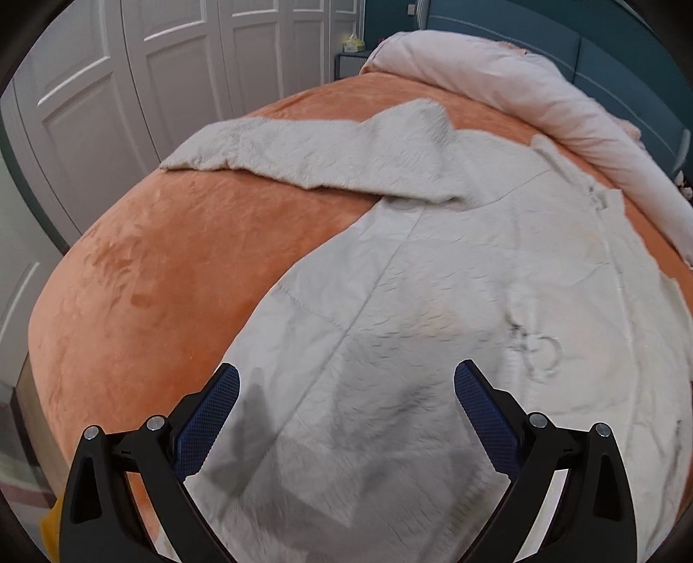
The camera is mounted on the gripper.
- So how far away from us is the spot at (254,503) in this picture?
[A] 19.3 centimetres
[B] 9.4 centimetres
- [B]
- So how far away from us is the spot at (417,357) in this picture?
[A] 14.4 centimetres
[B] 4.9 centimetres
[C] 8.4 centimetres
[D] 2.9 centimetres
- [A]
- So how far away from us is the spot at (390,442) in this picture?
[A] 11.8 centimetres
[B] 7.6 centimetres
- [A]
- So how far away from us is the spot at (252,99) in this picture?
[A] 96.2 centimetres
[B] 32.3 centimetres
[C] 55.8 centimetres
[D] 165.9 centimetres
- [A]
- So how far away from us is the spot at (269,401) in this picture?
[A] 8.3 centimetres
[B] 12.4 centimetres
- [B]
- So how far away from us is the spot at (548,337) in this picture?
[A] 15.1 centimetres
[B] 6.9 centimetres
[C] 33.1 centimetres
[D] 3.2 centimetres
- [A]
